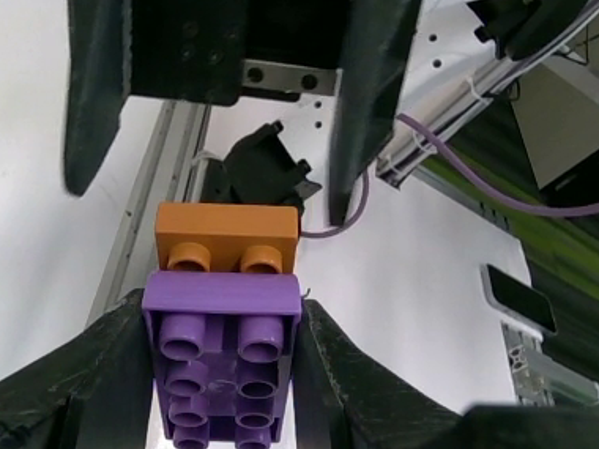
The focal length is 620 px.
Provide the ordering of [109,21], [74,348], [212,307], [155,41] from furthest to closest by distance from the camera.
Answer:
[155,41], [109,21], [212,307], [74,348]

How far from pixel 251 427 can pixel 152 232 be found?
19.44 inches

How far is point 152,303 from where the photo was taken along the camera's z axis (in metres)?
0.123

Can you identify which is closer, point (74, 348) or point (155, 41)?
point (74, 348)

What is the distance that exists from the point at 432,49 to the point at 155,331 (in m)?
0.450

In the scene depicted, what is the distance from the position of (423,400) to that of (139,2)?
17.5 cm

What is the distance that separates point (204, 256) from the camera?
136mm

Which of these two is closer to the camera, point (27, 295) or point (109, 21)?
point (109, 21)

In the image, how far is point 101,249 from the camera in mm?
575

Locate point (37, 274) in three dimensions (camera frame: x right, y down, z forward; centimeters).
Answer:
(-22.8, 4.4, 52.0)

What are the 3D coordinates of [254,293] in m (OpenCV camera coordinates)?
(-0.009, 0.014, 0.127)

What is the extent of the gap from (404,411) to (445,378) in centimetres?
73.4

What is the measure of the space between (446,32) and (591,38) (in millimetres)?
415

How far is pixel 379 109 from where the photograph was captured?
178 millimetres

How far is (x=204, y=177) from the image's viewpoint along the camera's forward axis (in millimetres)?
687

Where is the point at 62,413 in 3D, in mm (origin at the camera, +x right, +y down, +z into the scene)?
(-30, 24, 75)

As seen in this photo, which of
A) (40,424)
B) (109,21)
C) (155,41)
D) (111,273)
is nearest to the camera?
(40,424)

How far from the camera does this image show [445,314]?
2.792 ft

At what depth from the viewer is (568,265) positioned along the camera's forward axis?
10.234 feet

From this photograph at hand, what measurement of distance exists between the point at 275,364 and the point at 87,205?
1.662 ft

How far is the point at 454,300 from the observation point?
2.906 ft

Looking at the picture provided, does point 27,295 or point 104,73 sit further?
point 27,295

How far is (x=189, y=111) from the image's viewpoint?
772 mm
